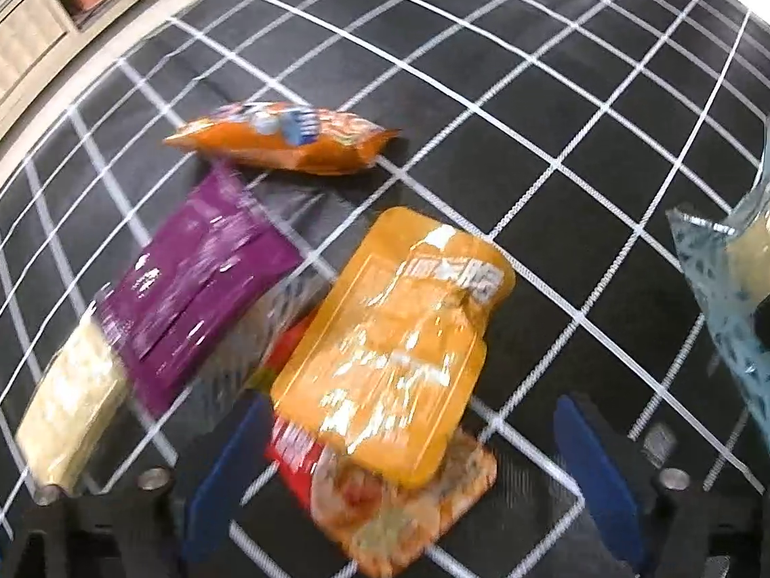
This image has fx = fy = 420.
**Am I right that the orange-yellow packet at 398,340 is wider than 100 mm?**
no

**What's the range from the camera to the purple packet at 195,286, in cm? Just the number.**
12

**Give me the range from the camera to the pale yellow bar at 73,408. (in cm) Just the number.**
13

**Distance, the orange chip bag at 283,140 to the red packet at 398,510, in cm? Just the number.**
15

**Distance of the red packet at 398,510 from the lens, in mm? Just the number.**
126

